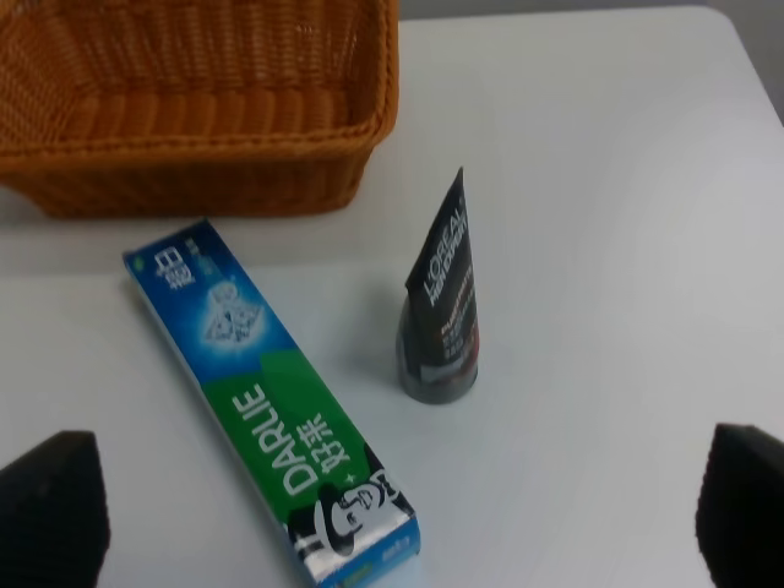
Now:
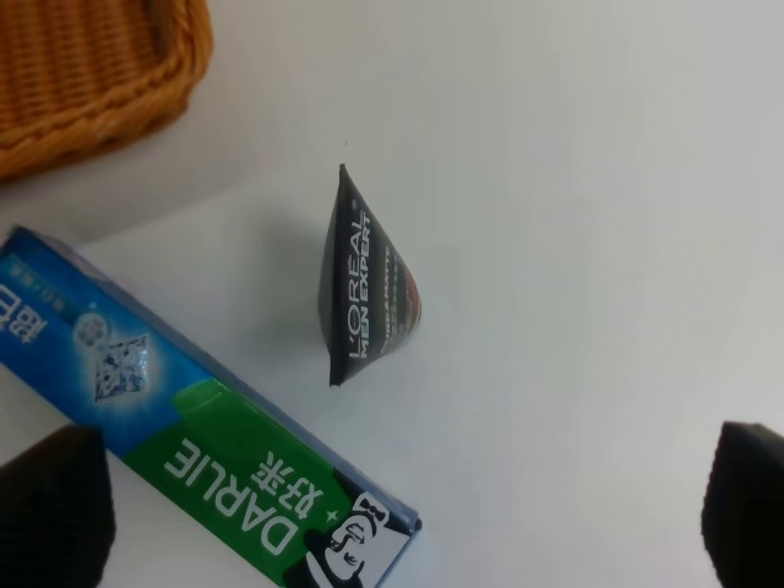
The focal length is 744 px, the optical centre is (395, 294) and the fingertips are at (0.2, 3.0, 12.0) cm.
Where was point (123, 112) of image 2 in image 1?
[318, 144]
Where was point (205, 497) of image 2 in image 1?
[252, 432]
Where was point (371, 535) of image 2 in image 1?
[377, 505]
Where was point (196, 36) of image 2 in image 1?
[385, 119]
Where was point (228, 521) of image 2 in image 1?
[263, 455]
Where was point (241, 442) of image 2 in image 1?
[300, 401]
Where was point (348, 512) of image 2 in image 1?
[364, 480]
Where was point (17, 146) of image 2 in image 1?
[239, 144]
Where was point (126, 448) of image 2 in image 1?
[209, 377]
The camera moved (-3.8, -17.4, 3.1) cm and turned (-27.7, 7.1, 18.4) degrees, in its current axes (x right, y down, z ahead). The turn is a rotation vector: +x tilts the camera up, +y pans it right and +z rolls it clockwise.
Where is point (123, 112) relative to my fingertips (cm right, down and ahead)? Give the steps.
In image 1: (318, 144)
Lens distortion: small
With the camera's turn undone = (318, 144) rotated by (27.7, -7.1, -18.4) degrees = (66, -251)
Disparity in y = -251 − 112 = -363 px
Pixels from centre = -251 − 294 = -545 px
Depth = (focal length × move down − pixels from centre × move ahead) ÷ disparity = (744 × (-17.4) − (-545) × 3.1) ÷ (-363) = (-12945.6 − (-1689.5)) ÷ (-363) = -11256.1 ÷ (-363) = 31.0 cm
Right of the camera = (x − centre x) × depth ÷ focal length = (123 − 395) × 31.0 ÷ 744 = -11.3 cm
Down from the camera = (y − centre y) × depth ÷ focal length = (112 − 294) × 31.0 ÷ 744 = -7.6 cm
Offset = (right, down, depth) − fingertips = (-11.3, -7.6, 31.0) − (0.2, 3.0, 12.0) = (-11.5, -10.6, 19.0) cm
Would the fingertips close on that exact spot? no
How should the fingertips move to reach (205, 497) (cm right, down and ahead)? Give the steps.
In image 1: (252, 432)
Lens distortion: small
With the camera's turn undone = (252, 432) rotated by (27.7, -7.1, -18.4) degrees = (145, 125)
Disparity in y = 125 − 497 = -372 px
Pixels from centre = 125 − 294 = -169 px
Depth = (focal length × move down − pixels from centre × move ahead) ÷ disparity = (744 × (-17.4) − (-169) × 3.1) ÷ (-372) = (-12945.6 − (-523.9)) ÷ (-372) = -12421.7 ÷ (-372) = 33.4 cm
Right of the camera = (x − centre x) × depth ÷ focal length = (205 − 395) × 33.4 ÷ 744 = -8.5 cm
Down from the camera = (y − centre y) × depth ÷ focal length = (497 − 294) × 33.4 ÷ 744 = 9.1 cm
Offset = (right, down, depth) − fingertips = (-8.5, 9.1, 33.4) − (0.2, 3.0, 12.0) = (-8.7, 6.1, 21.4) cm
Would the fingertips close on that exact spot? no
